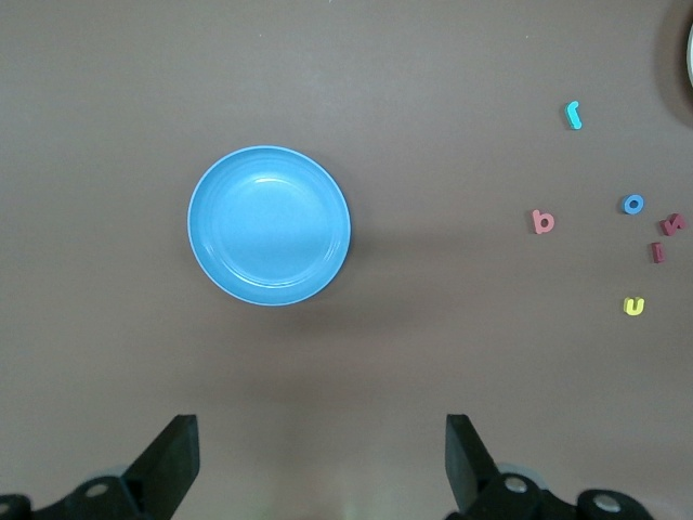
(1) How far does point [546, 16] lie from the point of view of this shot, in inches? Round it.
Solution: Roughly 19 inches
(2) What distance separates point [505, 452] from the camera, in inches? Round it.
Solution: Roughly 25 inches
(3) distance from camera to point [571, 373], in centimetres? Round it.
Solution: Roughly 60 centimetres
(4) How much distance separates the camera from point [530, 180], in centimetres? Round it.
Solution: Roughly 53 centimetres
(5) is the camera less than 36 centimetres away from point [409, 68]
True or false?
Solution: False
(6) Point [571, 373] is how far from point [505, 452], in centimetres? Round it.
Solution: Roughly 15 centimetres
